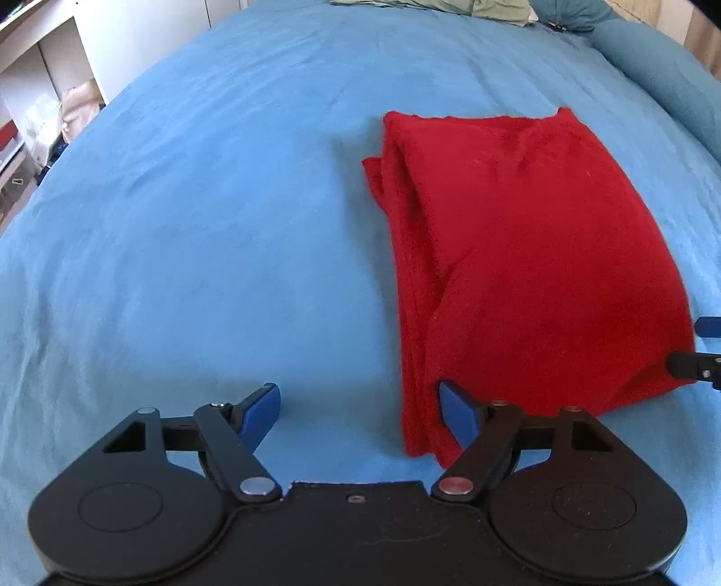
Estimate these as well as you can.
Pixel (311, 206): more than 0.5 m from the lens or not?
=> No.
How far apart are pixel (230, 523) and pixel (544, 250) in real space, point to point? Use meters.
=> As the crow flies, pixel (230, 523) to pixel (544, 250) is 0.181 m.
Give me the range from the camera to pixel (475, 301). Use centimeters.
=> Relative to the camera, pixel (475, 301) sits at a depth of 15.0 cm.
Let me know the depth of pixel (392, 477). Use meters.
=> Measured from the camera, pixel (392, 477) is 0.126 m away.
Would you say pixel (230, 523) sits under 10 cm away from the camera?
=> Yes.
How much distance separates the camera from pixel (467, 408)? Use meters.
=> Pixel (467, 408) has a depth from the camera of 0.101 m.
